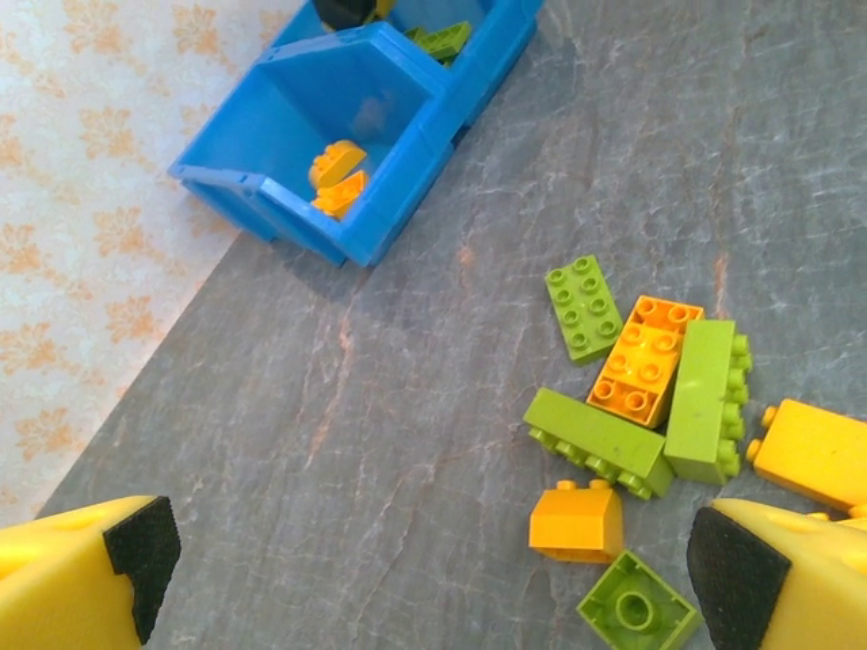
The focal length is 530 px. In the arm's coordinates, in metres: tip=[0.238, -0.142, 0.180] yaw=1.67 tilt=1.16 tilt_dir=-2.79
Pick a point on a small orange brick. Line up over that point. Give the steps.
Small orange brick: pixel (576, 522)
Spot straight below the gripper: (644, 628)
Gap right in the image ≈ -0.016 m
Gap up in the image ≈ 0.039 m
Image right, in the arm's axes = (cos(yaw), sin(yaw)) = (cos(1.67), sin(1.67)) = (-0.099, 0.995)
Image up, in the arm's axes = (-sin(yaw), cos(yaw)) = (-0.995, -0.099)
Move = gap right × image right + gap up × image up = -0.016 × (-0.099, 0.995) + 0.039 × (-0.995, -0.099) = (-0.037, -0.020) m
Target = tip + move = (0.238, -0.142) + (-0.037, -0.020) = (0.201, -0.162) m
Length of the move = √((-0.037)² + (-0.020)²) = 0.042 m
Lined up already (within 0.02 m)? 0.042 ≥ 0.02, so no
